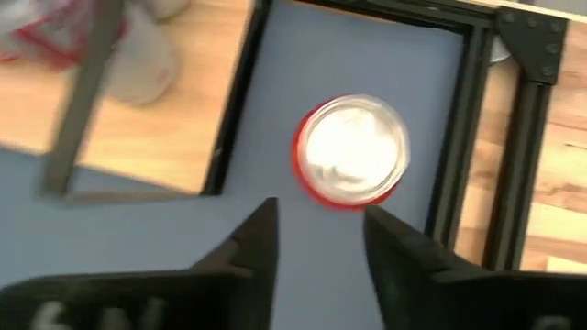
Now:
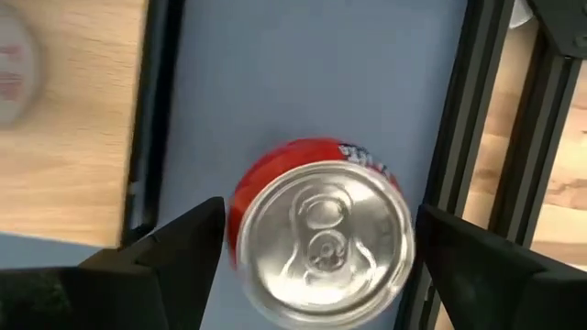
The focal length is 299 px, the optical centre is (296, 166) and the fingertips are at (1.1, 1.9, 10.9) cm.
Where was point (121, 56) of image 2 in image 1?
[222, 65]
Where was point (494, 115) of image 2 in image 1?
[490, 128]
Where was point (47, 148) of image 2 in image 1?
[168, 120]
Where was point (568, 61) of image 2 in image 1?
[540, 87]
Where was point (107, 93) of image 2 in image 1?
[211, 87]
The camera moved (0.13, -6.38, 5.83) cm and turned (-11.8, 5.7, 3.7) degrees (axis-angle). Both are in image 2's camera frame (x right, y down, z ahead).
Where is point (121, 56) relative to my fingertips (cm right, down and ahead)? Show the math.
Same point in image 1: (222, 65)
Lens distortion: small
Corrected for the turn = (222, 65) rotated by (11.8, -5.7, -3.7) degrees = (171, -8)
Parallax in y = -8 - 56 = -64 px
Pixels from centre = -8 - 166 = -174 px
Depth = (focal length * move down - pixels from centre * move ahead) / parallax = (299 * (-6.38) - (-174) * 5.83) / (-64) = (-1907.62 - (-1014.42)) / (-64) = -893.2 / (-64) = 14.0 cm
Right of the camera ≈ -8.3 cm
Down from the camera ≈ -5.3 cm
Offset = (right, down, depth) - fingertips = (-8.3, -5.3, 14.0) - (1.1, 1.9, 10.9) = (-9.4, -7.2, 3.1) cm
Between the fingers? no
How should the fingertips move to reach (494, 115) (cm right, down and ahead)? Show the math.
Same point in image 1: (490, 128)
Lens distortion: small
Corrected for the turn = (490, 128) rotated by (11.8, -5.7, -3.7) degrees = (454, 55)
Parallax in y = 55 - 115 = -60 px
Pixels from centre = 55 - 166 = -111 px
Depth = (focal length * move down - pixels from centre * move ahead) / parallax = (299 * (-6.38) - (-111) * 5.83) / (-60) = (-1907.62 - (-647.13)) / (-60) = -1260.49 / (-60) = 21.0 cm
Right of the camera ≈ 14.1 cm
Down from the camera ≈ -3.6 cm
Offset = (right, down, depth) - fingertips = (14.1, -3.6, 21.0) - (1.1, 1.9, 10.9) = (13.0, -5.5, 10.1) cm
Between the fingers? no
